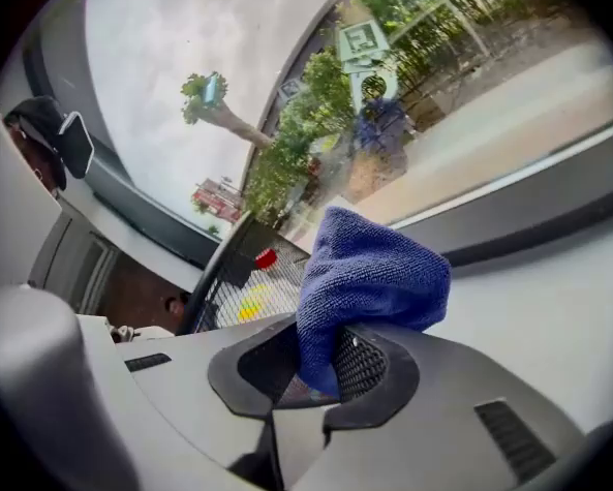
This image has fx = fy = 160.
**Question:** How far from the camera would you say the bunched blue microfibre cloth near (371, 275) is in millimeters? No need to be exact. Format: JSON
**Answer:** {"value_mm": 80}

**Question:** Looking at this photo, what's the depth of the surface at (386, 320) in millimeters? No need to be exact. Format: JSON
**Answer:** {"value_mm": 84}

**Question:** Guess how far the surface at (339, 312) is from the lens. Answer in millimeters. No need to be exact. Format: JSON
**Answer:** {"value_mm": 81}

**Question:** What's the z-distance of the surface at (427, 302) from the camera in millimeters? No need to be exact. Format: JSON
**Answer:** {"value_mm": 80}

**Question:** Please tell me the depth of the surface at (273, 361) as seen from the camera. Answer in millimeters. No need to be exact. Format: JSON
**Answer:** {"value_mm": 75}

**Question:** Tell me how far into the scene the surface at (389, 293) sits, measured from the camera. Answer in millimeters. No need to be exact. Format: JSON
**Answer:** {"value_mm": 81}

